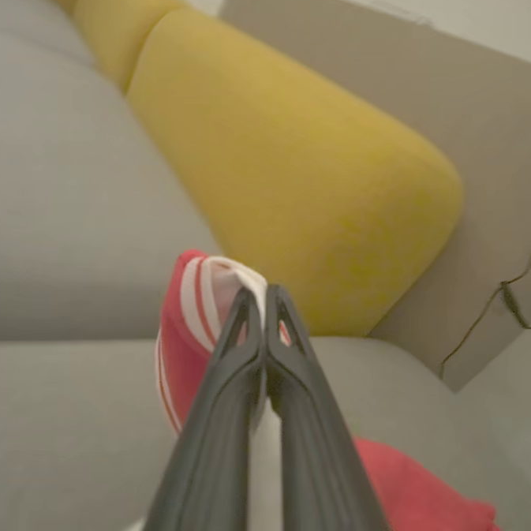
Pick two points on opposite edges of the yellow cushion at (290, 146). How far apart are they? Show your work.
True size ≈ 35.6 cm
Endpoints: (213, 233), (342, 89)
Size in the image = √((342 - 213)² + (233 - 89)²) = 193 px
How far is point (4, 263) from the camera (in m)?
0.44
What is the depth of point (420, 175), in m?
0.59
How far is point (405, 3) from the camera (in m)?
1.04
